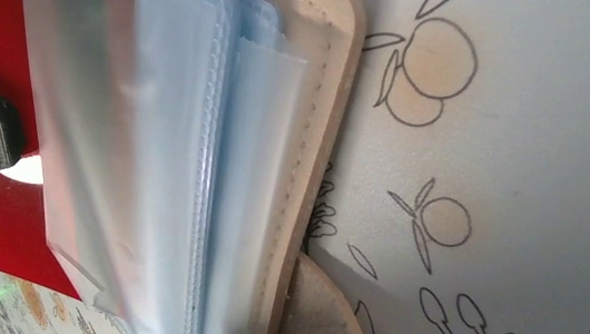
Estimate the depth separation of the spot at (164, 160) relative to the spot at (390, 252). 0.8 inches
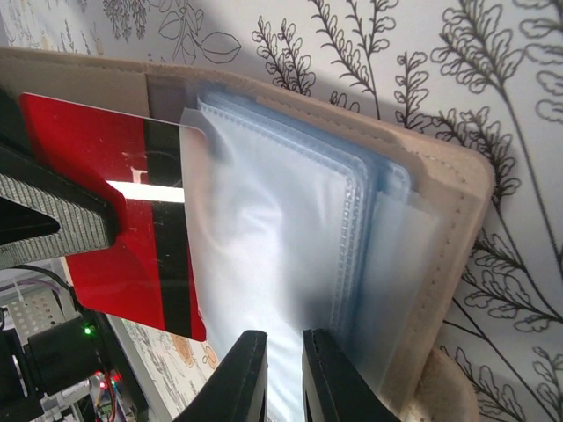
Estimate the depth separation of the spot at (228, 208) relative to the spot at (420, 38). 1.5 inches
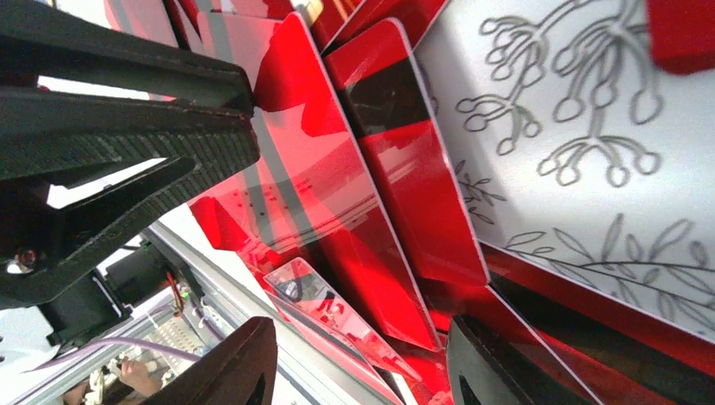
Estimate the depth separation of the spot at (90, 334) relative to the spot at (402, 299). 11.5 inches
